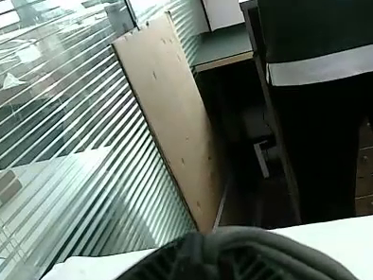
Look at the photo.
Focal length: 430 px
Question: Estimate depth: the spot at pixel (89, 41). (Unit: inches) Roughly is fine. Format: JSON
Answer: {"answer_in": 49}

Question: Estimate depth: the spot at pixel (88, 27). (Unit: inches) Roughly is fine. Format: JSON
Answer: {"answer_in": 50}

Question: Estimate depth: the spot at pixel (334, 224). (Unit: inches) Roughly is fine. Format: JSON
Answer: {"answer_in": 24}

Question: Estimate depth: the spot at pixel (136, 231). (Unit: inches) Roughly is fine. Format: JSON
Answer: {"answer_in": 47}

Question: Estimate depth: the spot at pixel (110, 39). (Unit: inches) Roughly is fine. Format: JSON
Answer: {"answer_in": 53}

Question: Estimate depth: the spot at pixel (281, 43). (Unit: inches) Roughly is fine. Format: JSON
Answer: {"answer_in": 34}

